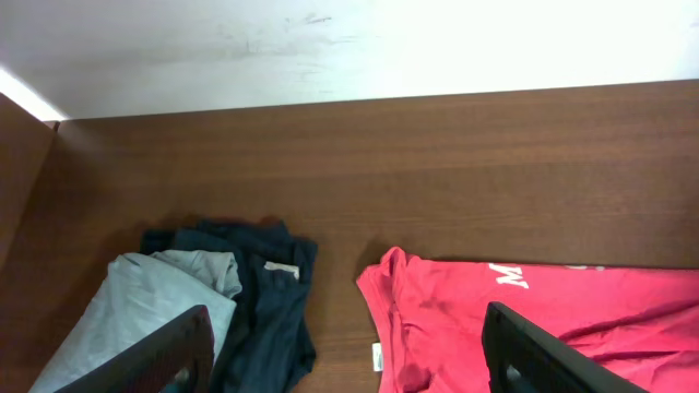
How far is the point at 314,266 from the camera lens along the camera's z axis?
512 mm

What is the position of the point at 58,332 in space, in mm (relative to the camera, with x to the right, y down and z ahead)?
(-414, 192, 497)

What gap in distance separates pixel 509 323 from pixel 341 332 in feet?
1.386

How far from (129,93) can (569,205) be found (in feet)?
2.432

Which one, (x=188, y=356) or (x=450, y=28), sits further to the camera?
(x=450, y=28)

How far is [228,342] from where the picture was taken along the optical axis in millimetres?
419

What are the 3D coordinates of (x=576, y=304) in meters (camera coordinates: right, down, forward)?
(0.295, 0.140, 0.460)

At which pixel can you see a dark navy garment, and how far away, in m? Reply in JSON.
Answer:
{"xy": [272, 306], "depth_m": 0.438}

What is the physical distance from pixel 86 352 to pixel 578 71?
2.585 ft

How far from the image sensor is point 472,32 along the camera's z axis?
0.506 metres

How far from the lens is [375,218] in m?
0.537

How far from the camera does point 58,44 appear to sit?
51.6cm

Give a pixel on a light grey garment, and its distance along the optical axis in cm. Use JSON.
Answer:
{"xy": [142, 311], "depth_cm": 40.1}

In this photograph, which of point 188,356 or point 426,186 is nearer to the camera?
point 188,356

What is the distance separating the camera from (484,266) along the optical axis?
484 mm

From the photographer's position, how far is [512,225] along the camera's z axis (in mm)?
517

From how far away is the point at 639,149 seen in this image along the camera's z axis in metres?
0.553

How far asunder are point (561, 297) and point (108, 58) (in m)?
0.743
